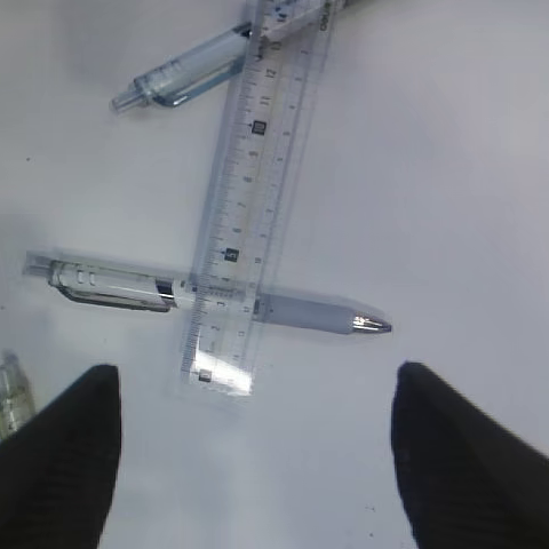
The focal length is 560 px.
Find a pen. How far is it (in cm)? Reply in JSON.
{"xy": [84, 283], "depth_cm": 22.3}
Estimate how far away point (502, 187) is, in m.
0.221
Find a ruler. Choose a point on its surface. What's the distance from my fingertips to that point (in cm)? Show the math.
Where the fingertips would meet: pixel (257, 404), depth ≈ 12.0 cm
Ruler: pixel (270, 113), depth ≈ 21.3 cm
Forward = object depth - fingertip depth = 21.3 - 12.0 = 9.3 cm
Right of the fingertips ≈ 0.7 cm
Down from the fingertips ≈ -8.6 cm
Total distance = sqrt(forward^2 + right^2 + down^2) = sqrt(9.3^2 + 0.7^2 + (-8.6)^2) = 12.7 cm
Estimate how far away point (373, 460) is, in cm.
23.7
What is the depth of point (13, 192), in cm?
23.0
